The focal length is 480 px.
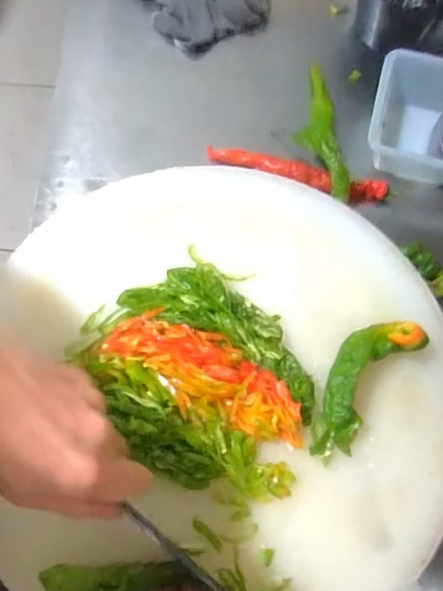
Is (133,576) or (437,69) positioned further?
(437,69)

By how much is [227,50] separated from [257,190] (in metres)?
0.320

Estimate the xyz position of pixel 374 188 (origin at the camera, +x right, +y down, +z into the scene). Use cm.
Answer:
(18.0, -12.4, 59.0)

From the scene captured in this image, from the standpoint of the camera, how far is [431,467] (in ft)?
1.252

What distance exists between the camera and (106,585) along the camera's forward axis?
1.047 feet

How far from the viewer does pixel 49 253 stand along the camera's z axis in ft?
1.479

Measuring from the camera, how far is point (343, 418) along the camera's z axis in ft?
1.218

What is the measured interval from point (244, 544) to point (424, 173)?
465mm

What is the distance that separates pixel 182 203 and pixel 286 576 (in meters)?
0.334

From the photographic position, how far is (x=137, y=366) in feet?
1.233

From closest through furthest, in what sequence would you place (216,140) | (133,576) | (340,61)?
(133,576)
(216,140)
(340,61)

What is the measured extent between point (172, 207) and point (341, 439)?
26.3cm

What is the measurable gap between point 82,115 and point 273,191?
0.310m

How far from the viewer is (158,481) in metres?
0.356

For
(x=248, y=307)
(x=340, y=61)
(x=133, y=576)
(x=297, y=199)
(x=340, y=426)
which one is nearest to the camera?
(x=133, y=576)

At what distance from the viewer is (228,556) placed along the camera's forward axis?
34.5 cm

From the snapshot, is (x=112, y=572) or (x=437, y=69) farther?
(x=437, y=69)

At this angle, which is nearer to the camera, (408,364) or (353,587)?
(353,587)

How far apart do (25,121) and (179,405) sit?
148.7 centimetres

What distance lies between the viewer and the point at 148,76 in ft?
2.155

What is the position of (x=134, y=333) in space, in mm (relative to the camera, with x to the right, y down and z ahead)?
(-72, 32, 393)

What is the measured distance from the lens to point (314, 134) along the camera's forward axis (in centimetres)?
58.8

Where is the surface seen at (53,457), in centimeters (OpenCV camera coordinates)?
(-8.5, 8.2, 23.5)
